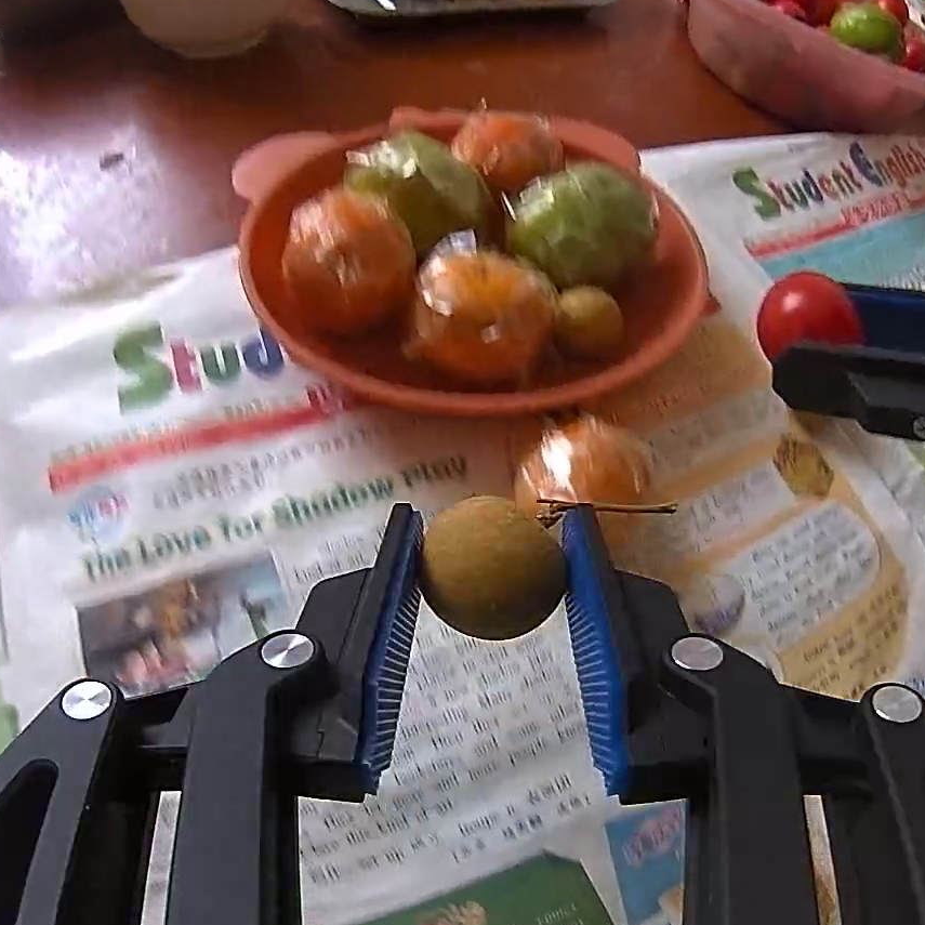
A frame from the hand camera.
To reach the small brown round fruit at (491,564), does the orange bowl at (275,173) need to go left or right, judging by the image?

right

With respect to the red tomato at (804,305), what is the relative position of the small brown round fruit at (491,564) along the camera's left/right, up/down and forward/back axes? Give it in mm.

76 mm to the left; 47 mm down; 43 mm back

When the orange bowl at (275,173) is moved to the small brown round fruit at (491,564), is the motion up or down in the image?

down

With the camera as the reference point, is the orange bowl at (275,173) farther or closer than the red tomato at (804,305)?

farther

